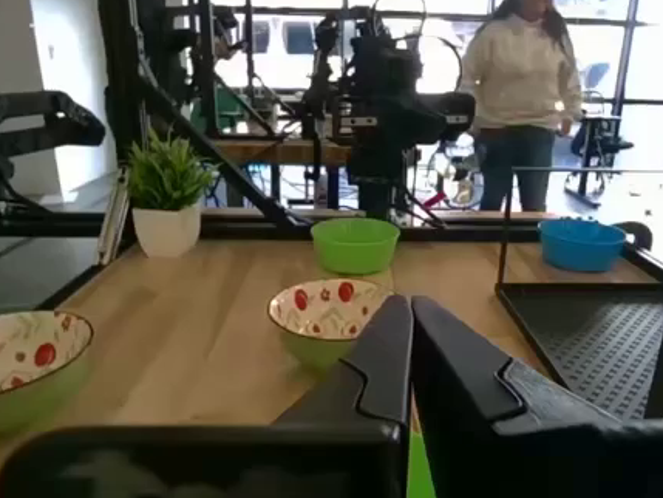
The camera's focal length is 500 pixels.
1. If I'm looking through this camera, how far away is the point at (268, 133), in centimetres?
179.9 centimetres
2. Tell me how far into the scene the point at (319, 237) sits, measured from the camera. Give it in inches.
26.0 inches
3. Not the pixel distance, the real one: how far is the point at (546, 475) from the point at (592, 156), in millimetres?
4775 millimetres
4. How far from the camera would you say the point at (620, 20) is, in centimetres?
389.9 centimetres
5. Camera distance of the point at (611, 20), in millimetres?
3921 millimetres
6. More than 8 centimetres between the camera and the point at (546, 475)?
no
